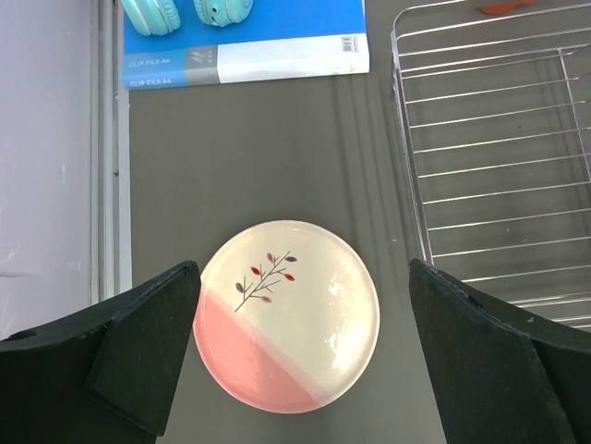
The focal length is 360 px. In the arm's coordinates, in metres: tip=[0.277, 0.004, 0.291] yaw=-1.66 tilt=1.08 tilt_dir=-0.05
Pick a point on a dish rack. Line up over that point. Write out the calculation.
Dish rack: at (493, 90)
Where the gripper would land: (319, 287)
Offset right in the image ≈ 0.215 m
Offset up in the image ≈ 0.236 m
Image right, in the arm's axes = (cos(yaw), sin(yaw)) = (cos(-1.66), sin(-1.66)) = (-0.089, -0.996)
Image up, in the arm's axes = (-sin(yaw), cos(yaw)) = (0.996, -0.089)
Move = offset right · image right + offset up · image up = 0.215 · (-0.089, -0.996) + 0.236 · (0.996, -0.089) = (0.216, -0.235) m
New position = tip + move = (0.277, 0.004) + (0.216, -0.235) = (0.493, -0.231) m
Distance to move = √(0.216² + (-0.235)²) = 0.319 m
Lined up before the move (within 0.02 m)? 0.319 ≥ 0.02, so no
